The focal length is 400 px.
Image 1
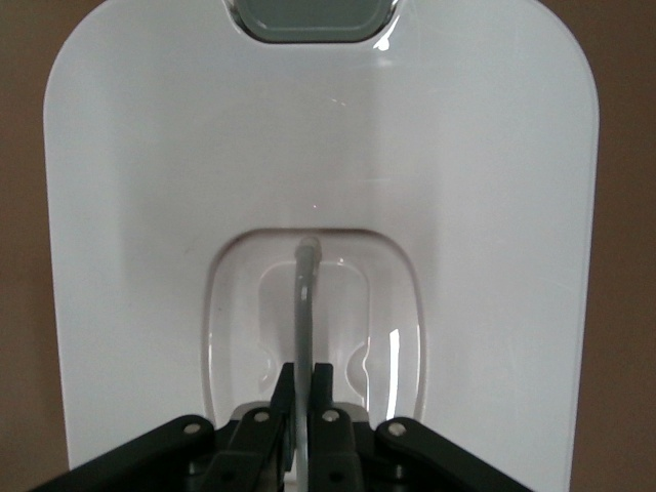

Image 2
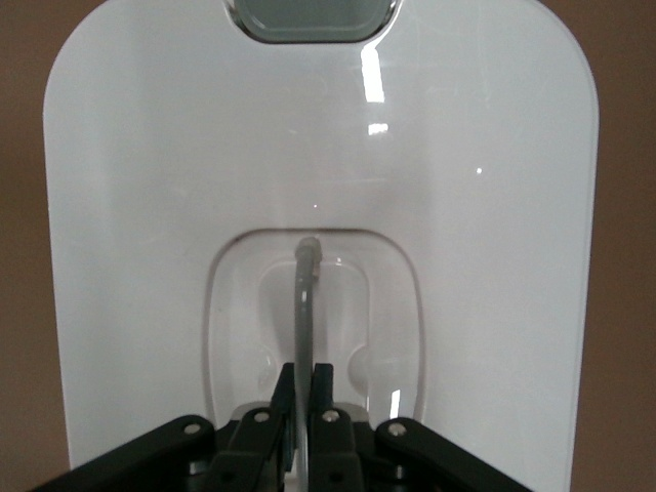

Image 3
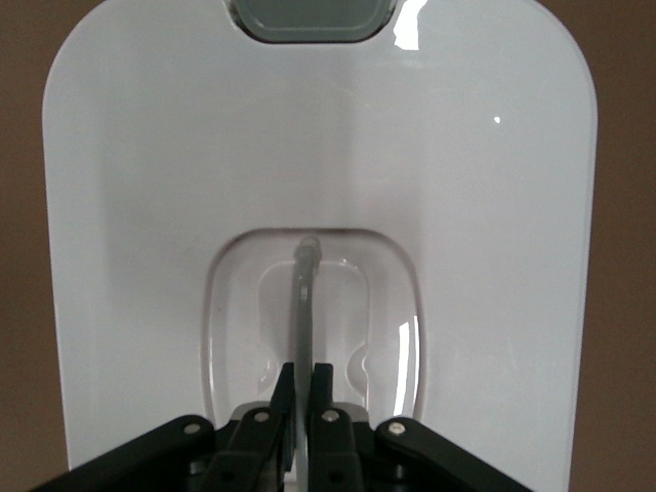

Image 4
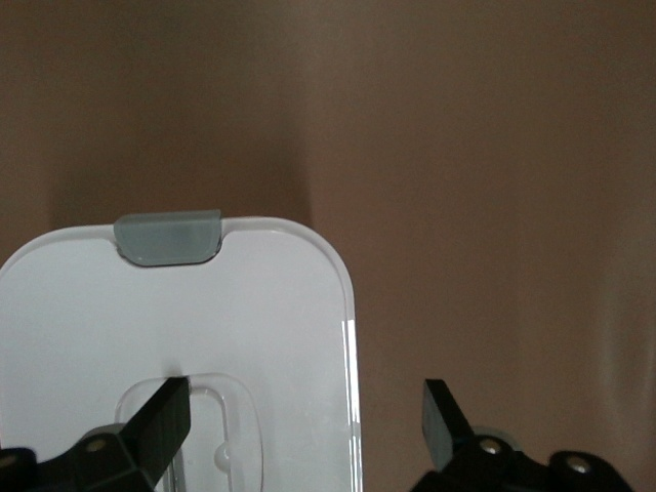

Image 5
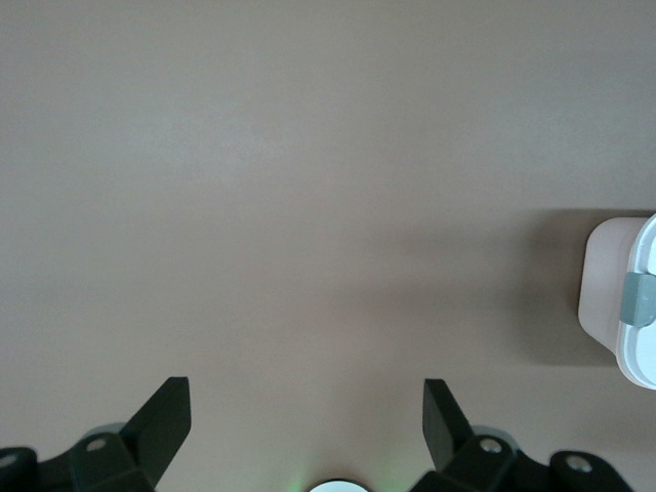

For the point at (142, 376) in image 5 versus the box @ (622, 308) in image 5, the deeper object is the point at (142, 376) in image 5.
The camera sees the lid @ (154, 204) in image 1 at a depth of 16.9 cm.
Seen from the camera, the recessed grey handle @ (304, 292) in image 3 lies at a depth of 16.6 cm.
